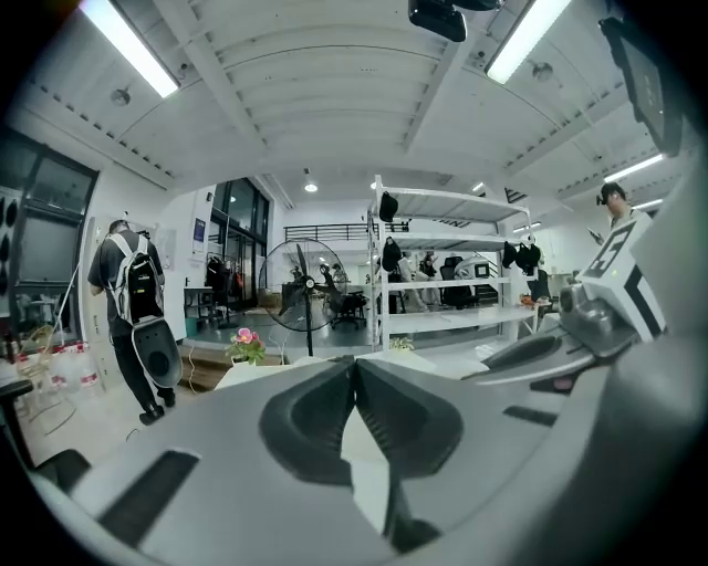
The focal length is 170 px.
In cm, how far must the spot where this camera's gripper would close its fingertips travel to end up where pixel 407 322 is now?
152.8

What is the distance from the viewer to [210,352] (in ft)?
5.429

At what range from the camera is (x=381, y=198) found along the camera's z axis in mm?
1338

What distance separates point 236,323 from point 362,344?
2631 millimetres

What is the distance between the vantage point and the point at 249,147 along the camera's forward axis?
157.9 cm

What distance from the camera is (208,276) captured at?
291.7 cm

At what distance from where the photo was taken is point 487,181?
2.061m

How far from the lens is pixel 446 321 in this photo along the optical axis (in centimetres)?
144.8

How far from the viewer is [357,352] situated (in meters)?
1.889

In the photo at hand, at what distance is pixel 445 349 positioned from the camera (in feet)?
5.876

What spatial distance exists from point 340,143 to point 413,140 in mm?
932

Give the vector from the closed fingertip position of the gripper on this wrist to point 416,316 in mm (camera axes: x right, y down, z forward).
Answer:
(671, 357, 1602)

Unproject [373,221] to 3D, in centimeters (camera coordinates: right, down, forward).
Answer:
(23.6, -67.9, 191.4)

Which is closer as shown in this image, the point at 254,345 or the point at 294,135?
the point at 254,345

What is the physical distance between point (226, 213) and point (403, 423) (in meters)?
5.427

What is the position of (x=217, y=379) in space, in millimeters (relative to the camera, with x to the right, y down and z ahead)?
(-1390, 1036, 1270)

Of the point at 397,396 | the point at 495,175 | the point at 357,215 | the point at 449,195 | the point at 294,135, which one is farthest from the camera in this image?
the point at 357,215

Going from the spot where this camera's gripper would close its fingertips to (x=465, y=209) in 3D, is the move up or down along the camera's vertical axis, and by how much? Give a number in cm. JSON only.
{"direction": "up", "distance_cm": 86.1}

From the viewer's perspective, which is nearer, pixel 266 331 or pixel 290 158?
pixel 290 158

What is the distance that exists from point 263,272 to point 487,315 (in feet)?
7.324

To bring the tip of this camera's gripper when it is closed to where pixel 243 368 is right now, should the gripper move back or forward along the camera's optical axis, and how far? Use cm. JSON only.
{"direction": "forward", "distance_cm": 30.2}

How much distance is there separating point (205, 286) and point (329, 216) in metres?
5.713

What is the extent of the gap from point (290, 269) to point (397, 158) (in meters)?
1.986

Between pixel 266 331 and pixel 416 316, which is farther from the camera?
pixel 266 331

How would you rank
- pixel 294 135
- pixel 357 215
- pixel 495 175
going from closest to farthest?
pixel 294 135
pixel 495 175
pixel 357 215

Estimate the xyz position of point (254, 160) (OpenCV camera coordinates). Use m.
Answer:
(-1.319, -1.586, 1.774)

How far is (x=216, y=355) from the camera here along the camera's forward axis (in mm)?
1603
